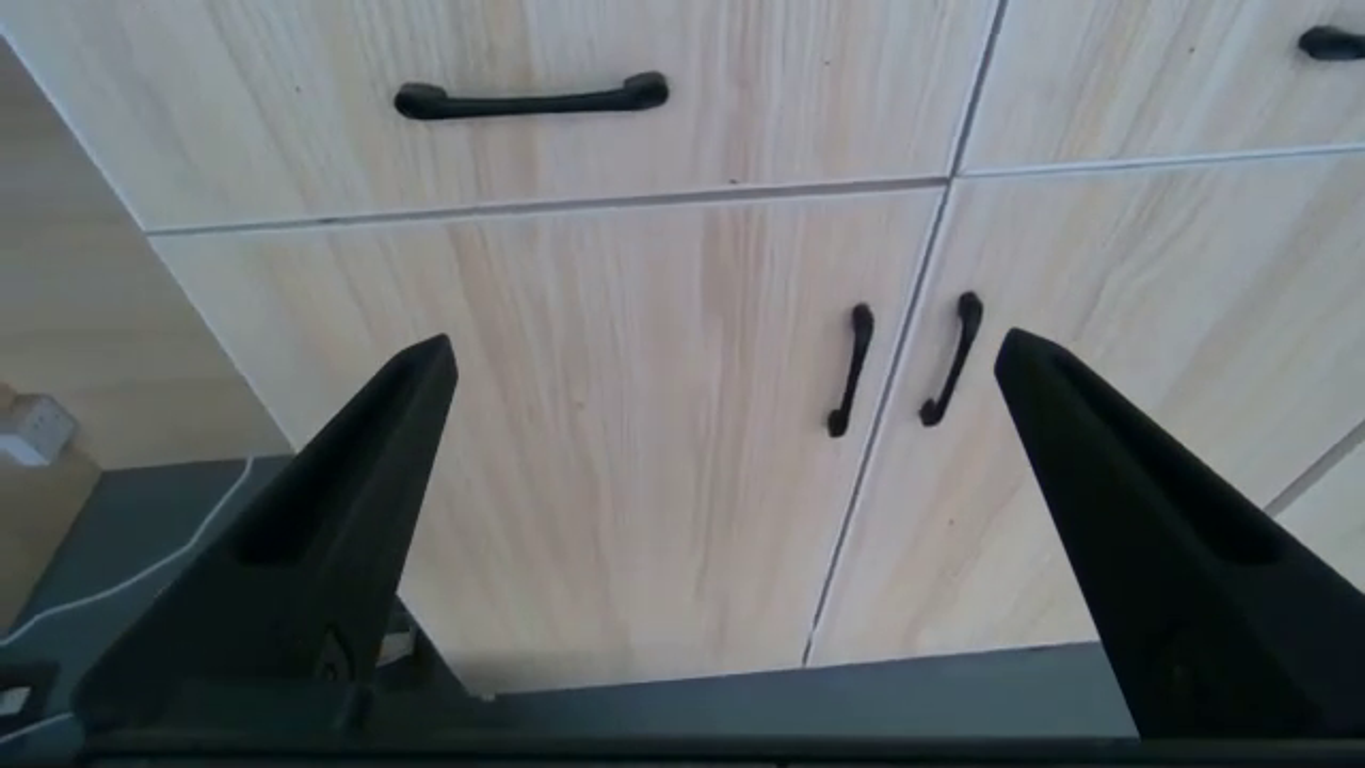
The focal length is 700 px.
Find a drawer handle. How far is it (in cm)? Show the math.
Pixel: (530, 97)
Edge pixels: (393, 104), (668, 90)
Size in pixels = sqrt((668 - 393)**2 + (104 - 90)**2) = 275 px
Physical size ~ 13.2 cm
Depth = focal length * physical size / size in pixels = 700 * 13.2 / 275 = 33.6 cm
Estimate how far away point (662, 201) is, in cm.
40.0
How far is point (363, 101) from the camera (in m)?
0.335
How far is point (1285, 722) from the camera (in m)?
0.065
